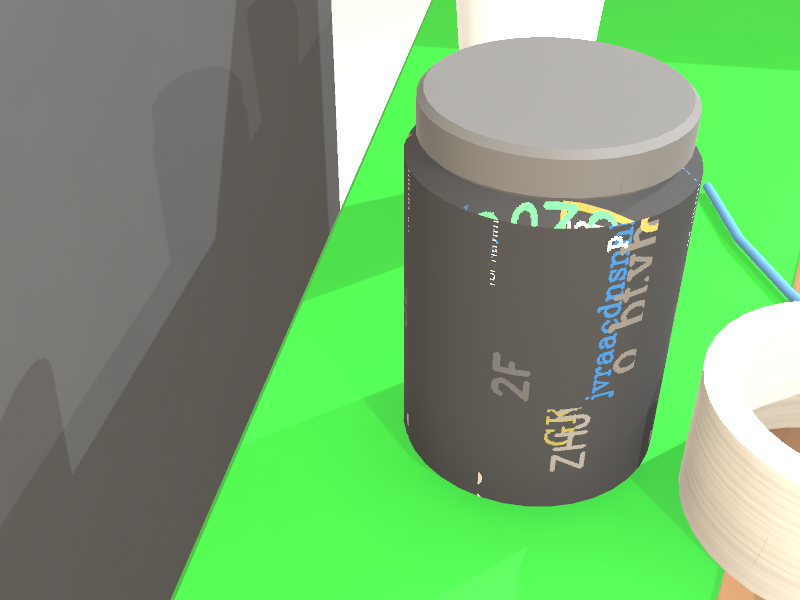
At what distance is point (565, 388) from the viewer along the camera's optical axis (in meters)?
0.29

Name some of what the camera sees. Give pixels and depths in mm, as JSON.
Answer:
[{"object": "jar", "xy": [543, 262], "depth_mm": 268}]

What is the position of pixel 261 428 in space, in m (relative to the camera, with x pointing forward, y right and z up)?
(0.360, -0.049, -0.046)

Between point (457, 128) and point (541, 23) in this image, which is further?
point (541, 23)

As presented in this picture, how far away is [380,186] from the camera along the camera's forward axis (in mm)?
502

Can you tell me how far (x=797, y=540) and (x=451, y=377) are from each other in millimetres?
107

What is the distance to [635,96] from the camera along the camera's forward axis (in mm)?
279

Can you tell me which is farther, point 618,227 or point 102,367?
point 102,367

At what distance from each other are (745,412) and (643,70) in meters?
0.10

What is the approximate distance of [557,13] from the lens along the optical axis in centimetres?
40.9

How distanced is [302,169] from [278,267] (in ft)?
0.33

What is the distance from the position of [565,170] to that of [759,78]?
407 millimetres

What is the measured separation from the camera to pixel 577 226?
26.1 cm

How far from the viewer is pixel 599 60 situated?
0.984 feet

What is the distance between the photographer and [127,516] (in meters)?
0.57

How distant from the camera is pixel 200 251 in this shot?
64.7 cm

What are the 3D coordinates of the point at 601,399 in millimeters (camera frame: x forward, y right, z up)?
(299, 60, -29)
